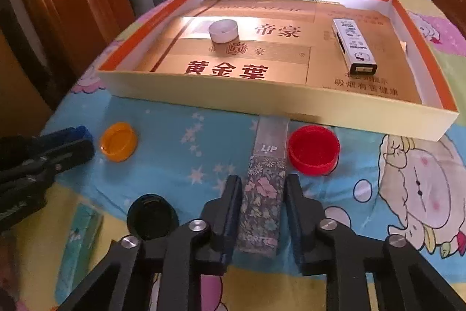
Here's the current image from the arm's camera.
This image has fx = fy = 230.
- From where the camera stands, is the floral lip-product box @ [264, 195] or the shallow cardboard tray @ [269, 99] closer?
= floral lip-product box
